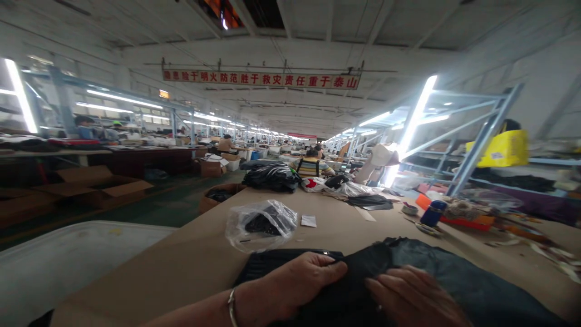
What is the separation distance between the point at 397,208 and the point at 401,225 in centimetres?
27.5

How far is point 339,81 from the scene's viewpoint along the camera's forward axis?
5.80 m

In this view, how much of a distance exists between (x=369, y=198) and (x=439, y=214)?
386mm

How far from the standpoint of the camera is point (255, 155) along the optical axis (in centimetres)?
743.1

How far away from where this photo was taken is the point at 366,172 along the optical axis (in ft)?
4.41

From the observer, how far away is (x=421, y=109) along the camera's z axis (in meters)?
1.14

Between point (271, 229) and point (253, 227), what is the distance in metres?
0.08

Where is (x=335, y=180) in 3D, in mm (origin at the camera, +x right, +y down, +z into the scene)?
(362, 161, 1172)

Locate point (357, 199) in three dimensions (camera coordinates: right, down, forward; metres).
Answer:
(0.501, 0.339, 1.087)

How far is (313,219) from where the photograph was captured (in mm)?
740

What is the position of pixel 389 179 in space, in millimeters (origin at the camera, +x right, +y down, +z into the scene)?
(900, 172, 1321)

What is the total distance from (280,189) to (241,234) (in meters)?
0.54

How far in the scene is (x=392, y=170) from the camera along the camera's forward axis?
1256 mm

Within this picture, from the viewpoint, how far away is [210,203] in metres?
1.12

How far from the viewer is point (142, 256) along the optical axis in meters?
0.50

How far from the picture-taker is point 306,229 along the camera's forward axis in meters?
0.65

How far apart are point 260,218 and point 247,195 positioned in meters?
0.29
